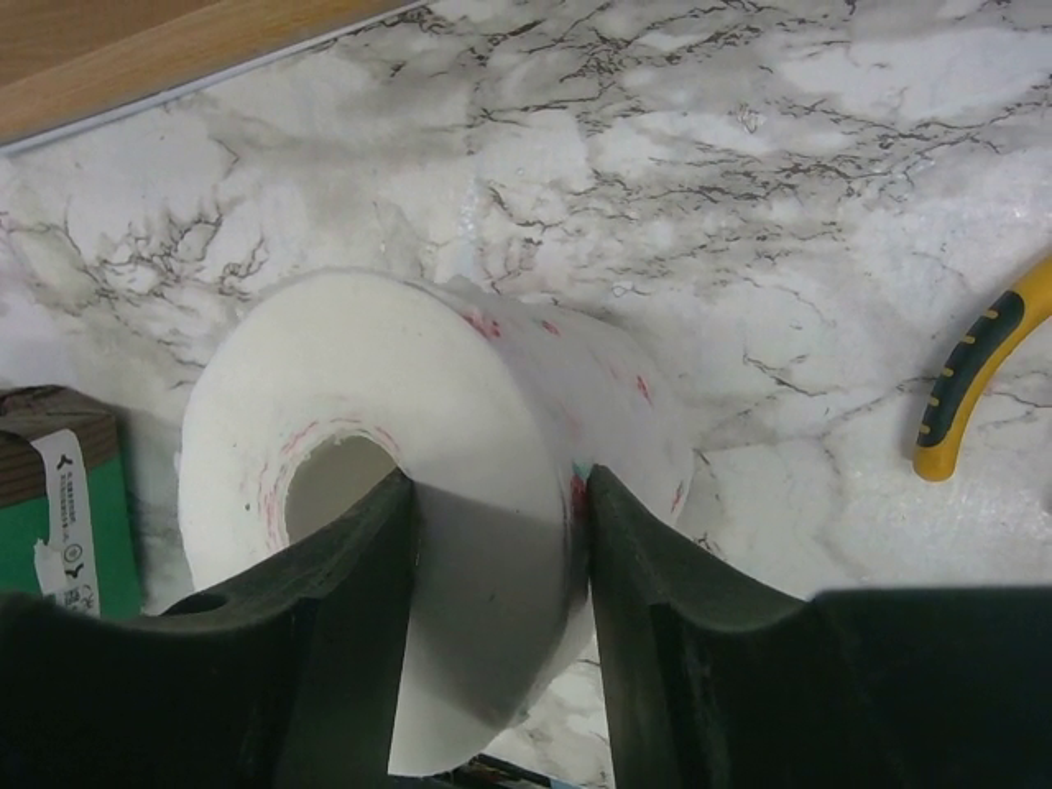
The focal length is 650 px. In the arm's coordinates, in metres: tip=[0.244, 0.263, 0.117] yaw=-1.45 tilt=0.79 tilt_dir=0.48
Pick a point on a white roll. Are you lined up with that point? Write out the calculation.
White roll: pixel (359, 373)
Where the gripper would land, going straight down: (504, 483)
Error right in the picture ≈ -0.025 m
Error up in the picture ≈ 0.027 m
Picture right, in the arm's axes = (cos(yaw), sin(yaw)) = (cos(-1.45), sin(-1.45)) = (0.121, -0.993)
Picture up, in the arm's axes = (-sin(yaw), cos(yaw)) = (0.993, 0.121)
Move = error right × picture right + error up × picture up = -0.025 × (0.121, -0.993) + 0.027 × (0.993, 0.121) = (0.024, 0.028) m
Goal = tip + move = (0.244, 0.263) + (0.024, 0.028) = (0.268, 0.291) m
Length of the move = √(0.024² + 0.028²) = 0.037 m
Lined up (within 0.02 m)? 0.037 ≥ 0.02, so no
